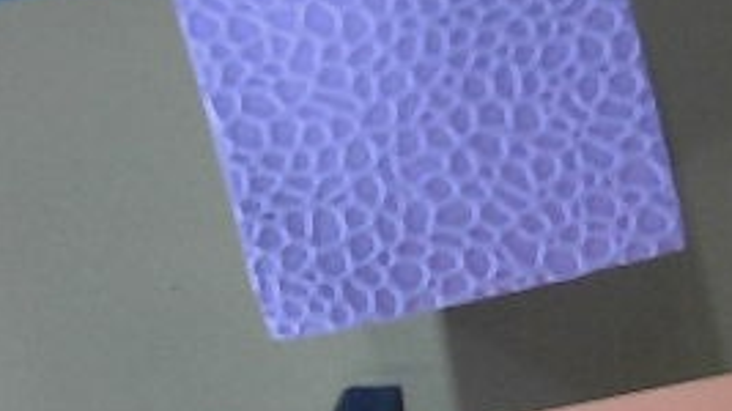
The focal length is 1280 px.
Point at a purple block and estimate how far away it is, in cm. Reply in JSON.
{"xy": [415, 53], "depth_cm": 16.8}
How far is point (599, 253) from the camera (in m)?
0.170
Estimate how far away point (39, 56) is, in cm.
23.3
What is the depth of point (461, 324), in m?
0.238
